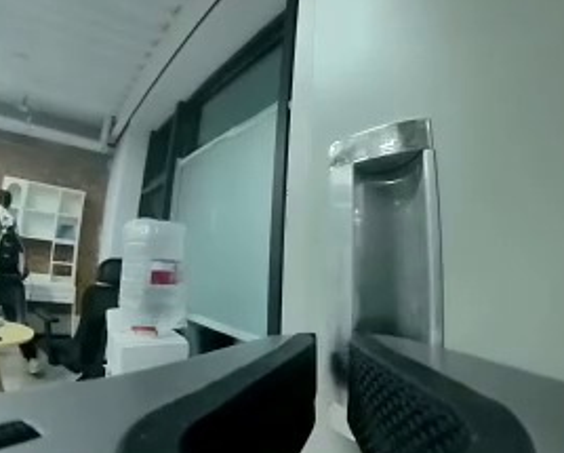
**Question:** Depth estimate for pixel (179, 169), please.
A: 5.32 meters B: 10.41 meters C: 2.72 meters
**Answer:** C

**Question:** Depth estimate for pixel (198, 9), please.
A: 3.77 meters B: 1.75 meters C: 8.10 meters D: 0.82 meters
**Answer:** B

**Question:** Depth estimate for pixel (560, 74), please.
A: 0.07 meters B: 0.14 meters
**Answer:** A

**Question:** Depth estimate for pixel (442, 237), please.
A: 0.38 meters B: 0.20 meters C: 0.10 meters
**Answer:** C

